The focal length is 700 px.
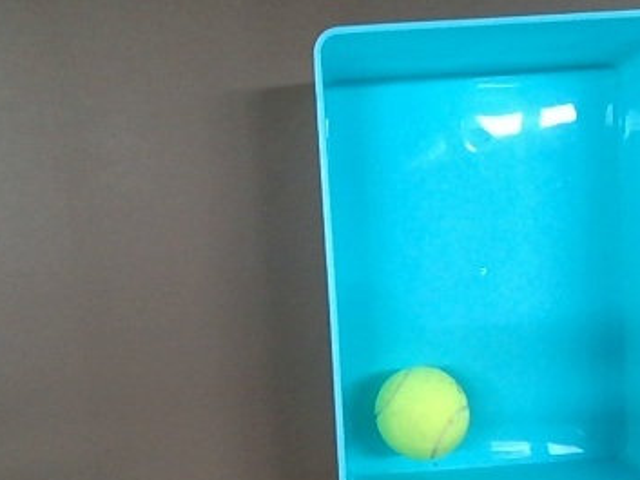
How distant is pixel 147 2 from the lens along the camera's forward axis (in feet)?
1.678

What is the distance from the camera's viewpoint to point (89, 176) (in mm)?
512

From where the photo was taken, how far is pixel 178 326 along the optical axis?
0.517m

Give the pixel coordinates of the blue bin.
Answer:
[338, 290]

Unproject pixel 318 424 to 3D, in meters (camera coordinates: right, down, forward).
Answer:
(-0.001, 0.140, 0.523)

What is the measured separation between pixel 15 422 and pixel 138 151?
8.83 inches

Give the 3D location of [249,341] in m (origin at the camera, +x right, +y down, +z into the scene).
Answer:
(-0.053, 0.076, 0.519)

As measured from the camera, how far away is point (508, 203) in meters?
0.528

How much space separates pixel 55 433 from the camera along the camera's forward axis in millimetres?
513

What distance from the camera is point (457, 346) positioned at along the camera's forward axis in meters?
0.529

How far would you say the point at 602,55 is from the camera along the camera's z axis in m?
0.500

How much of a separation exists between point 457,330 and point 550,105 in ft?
0.587

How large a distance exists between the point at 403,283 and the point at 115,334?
8.58 inches

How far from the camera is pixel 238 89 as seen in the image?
51.6 centimetres

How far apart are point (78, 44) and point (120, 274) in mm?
168
